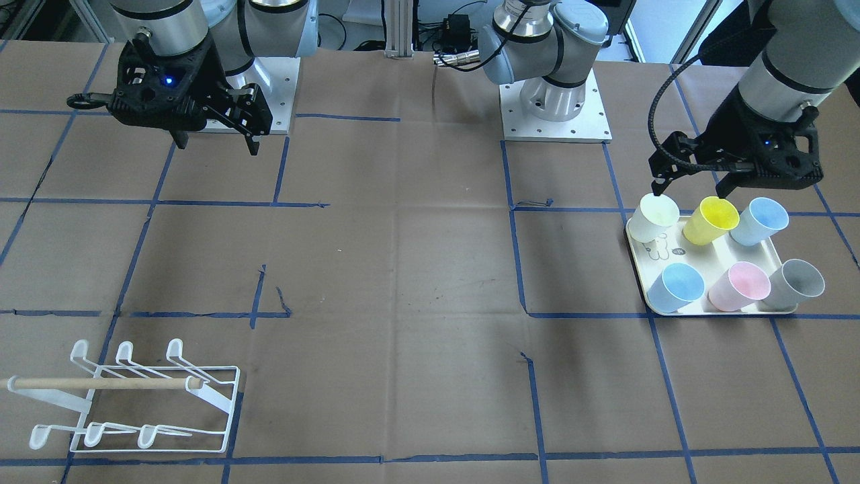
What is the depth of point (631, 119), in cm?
113.6
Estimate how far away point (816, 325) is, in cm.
88.2
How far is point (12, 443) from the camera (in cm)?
71.8
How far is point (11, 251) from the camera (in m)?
0.875
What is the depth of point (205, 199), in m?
0.954
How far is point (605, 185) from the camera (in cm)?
102.9
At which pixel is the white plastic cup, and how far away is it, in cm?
(654, 213), 94.3 cm
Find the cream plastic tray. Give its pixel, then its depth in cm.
(710, 258), 94.3 cm
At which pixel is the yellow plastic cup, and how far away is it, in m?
(712, 218), 0.931 m
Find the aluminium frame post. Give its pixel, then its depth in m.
(398, 13), 1.090 m
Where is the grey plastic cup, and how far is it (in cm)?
(797, 280), 87.9 cm
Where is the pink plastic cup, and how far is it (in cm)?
(744, 284), 87.4 cm
